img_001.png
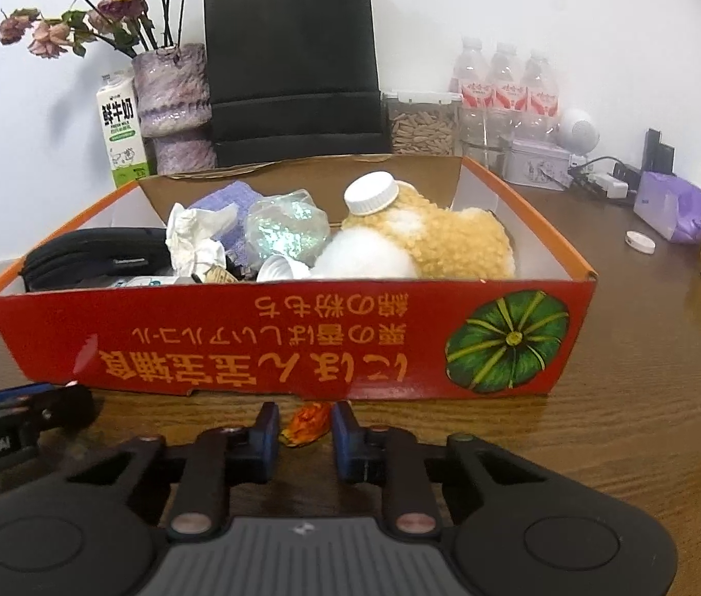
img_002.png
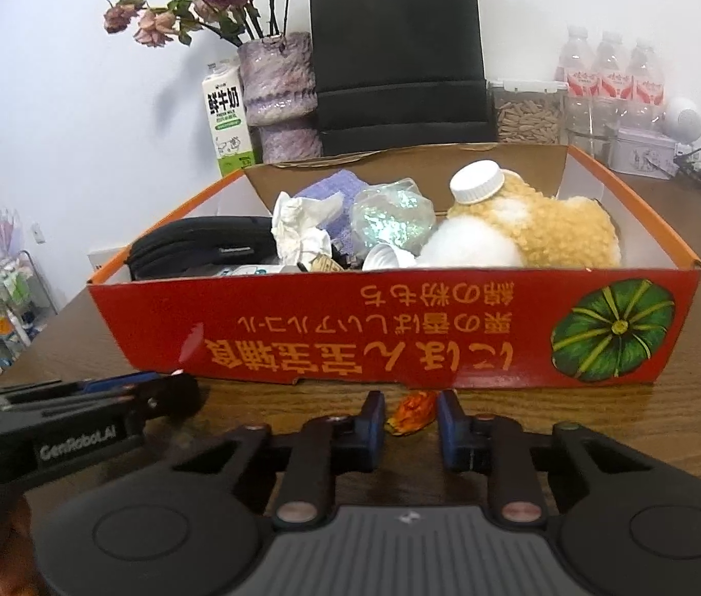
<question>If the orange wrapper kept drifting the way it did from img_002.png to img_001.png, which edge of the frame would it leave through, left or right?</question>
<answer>left</answer>
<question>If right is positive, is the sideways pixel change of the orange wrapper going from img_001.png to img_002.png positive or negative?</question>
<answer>positive</answer>
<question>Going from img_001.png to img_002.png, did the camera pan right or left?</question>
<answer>left</answer>
